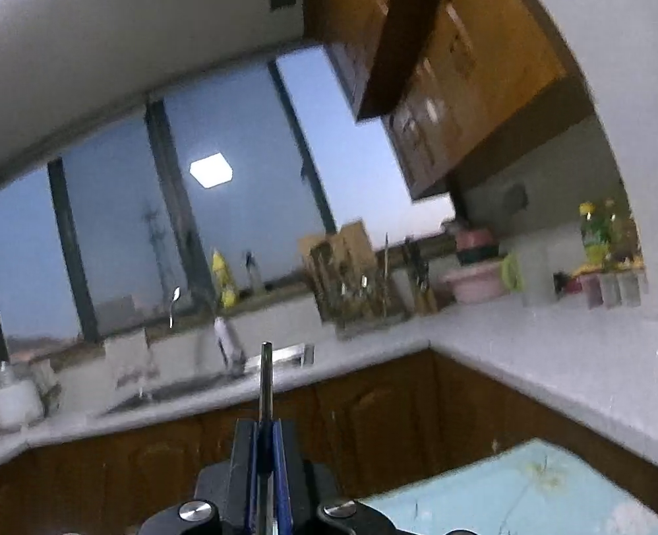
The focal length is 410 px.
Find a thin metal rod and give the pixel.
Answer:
(266, 374)

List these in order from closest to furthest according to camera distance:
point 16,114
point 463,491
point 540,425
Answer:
1. point 463,491
2. point 540,425
3. point 16,114

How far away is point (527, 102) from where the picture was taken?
2.457 feet

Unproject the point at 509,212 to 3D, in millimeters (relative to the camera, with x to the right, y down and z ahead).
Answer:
(724, -237, 1506)

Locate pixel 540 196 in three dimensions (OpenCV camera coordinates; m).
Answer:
(0.734, -0.262, 1.252)

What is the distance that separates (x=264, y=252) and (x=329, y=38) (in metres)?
1.07

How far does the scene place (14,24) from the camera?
1011mm

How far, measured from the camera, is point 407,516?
0.38 metres

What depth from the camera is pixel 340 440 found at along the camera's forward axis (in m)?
1.12

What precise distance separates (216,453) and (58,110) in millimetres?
1865

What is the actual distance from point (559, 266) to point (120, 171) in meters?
2.05

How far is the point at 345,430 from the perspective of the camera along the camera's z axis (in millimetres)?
1119

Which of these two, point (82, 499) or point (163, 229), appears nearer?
point (82, 499)

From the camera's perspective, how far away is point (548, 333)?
29.87 inches

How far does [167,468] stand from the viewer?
3.554 feet

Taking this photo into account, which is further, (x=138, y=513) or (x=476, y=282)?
(x=476, y=282)

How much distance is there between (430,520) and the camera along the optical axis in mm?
361

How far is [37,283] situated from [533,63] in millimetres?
2361
